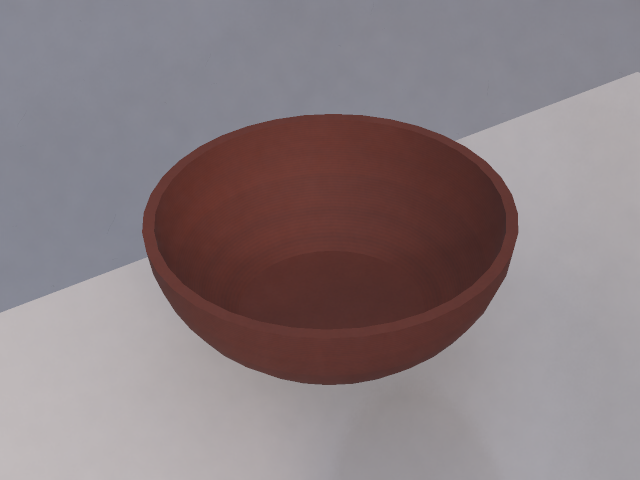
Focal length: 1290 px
- camera-to-point at (371, 214) distance: 14in
- the point at (401, 199) camera distance: 14in
- the bowl seen at (330, 245) depth estimate: 14in
- sensor-to-point at (267, 226) distance: 14in
- larger camera distance the point at (514, 450) or the point at (631, 89): the point at (631, 89)
